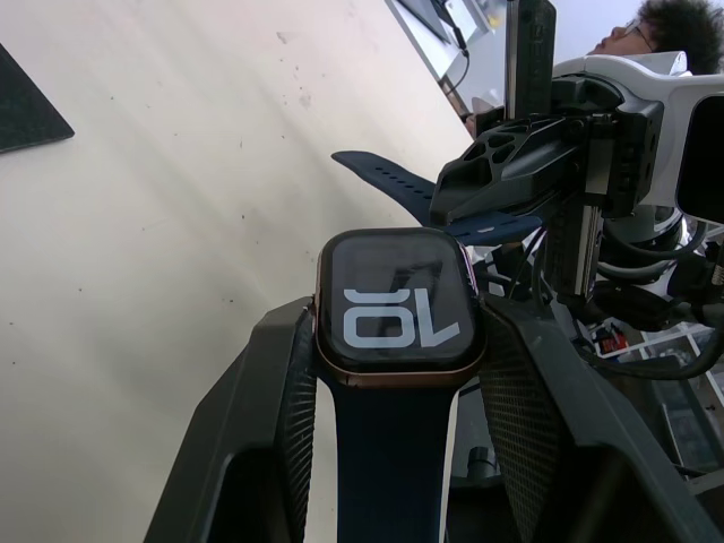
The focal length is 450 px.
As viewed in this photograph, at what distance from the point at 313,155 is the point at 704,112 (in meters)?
0.18

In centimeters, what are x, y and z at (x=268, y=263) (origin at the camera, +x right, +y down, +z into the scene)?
(-3.8, -0.2, 19.9)

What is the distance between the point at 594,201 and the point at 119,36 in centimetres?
20.0

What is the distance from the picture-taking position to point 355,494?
0.299 ft

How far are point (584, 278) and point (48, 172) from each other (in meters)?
0.20

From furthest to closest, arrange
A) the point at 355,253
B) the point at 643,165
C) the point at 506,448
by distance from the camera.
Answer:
the point at 643,165 → the point at 355,253 → the point at 506,448

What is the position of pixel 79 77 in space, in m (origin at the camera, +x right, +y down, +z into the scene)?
(-0.100, -0.070, 0.162)

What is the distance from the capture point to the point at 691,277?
1.019 ft

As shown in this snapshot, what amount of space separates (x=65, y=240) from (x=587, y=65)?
20.0cm

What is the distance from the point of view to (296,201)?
0.762 ft

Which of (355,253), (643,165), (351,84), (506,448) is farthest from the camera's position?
(351,84)

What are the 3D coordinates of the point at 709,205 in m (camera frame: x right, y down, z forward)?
(0.129, -0.022, 0.156)

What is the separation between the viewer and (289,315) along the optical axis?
87mm

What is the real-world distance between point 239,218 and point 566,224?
5.37 inches

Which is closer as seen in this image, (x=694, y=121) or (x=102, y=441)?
(x=102, y=441)

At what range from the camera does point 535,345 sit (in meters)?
0.07

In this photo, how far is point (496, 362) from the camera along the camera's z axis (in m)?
0.08

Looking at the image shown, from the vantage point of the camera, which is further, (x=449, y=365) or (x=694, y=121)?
(x=694, y=121)

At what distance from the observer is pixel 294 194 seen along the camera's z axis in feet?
0.77

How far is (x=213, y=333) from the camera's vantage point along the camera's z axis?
6.40 inches

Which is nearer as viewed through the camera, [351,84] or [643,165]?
[643,165]

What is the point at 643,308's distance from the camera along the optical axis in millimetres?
327

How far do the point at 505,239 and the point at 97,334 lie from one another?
12.5 centimetres
